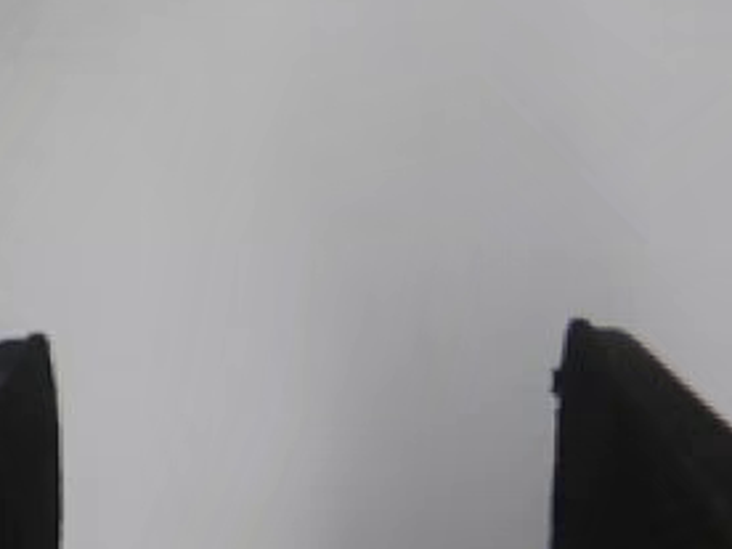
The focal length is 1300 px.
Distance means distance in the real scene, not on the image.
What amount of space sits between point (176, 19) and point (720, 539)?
38.3 cm

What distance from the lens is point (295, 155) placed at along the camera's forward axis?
415 mm

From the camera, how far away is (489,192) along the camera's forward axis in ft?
1.335

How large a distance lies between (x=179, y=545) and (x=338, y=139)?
138mm

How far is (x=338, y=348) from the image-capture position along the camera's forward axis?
1.251ft

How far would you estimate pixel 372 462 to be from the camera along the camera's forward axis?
365mm

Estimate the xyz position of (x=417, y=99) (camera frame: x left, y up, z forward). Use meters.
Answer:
(-0.017, 0.057, 0.424)

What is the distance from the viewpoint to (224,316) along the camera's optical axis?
387mm

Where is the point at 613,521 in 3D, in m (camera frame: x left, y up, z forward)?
(-0.019, -0.019, 0.105)

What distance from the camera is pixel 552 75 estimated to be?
0.428 metres

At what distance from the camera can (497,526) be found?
35.6 cm

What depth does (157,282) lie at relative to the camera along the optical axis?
393 millimetres

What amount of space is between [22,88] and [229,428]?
144 millimetres

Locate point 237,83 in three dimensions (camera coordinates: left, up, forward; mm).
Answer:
(43, 64, 429)

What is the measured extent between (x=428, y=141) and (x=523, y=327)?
71 millimetres

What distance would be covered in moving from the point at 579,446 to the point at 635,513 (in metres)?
0.014

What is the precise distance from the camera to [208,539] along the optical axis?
35.5cm

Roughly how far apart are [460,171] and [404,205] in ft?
0.072
